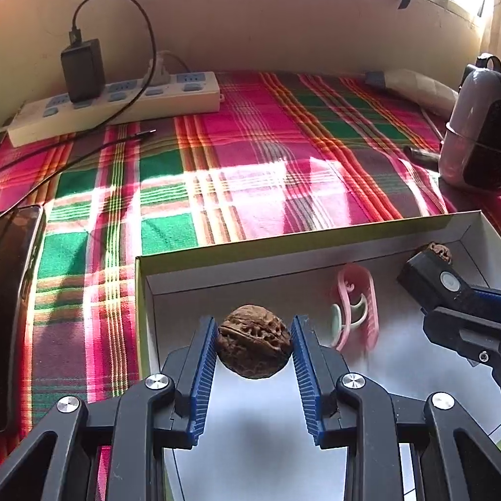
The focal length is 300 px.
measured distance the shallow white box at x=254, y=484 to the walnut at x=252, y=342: 7.1 centimetres
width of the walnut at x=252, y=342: 2.9 centimetres
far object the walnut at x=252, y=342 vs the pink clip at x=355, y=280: the pink clip
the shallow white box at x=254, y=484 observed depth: 10.3 centimetres
